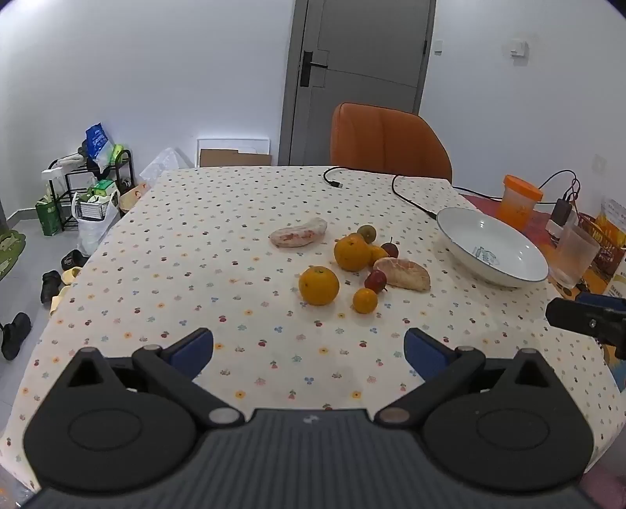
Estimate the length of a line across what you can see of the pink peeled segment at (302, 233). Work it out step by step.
Physical size ≈ 7.7 cm
Opposite edges: (272, 243), (326, 226)
Size in pixels = √((326 - 272)² + (243 - 226)²) = 57 px
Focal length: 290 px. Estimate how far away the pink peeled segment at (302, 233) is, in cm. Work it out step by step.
Depth = focal length × physical size / size in pixels = 290 × 7.7 / 57 = 39.2 cm
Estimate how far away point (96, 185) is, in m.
1.352
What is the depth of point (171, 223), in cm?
38.9
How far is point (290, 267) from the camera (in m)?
0.335
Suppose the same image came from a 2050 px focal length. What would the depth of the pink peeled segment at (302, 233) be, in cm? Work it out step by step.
Depth = focal length × physical size / size in pixels = 2050 × 7.7 / 57 = 276.9 cm
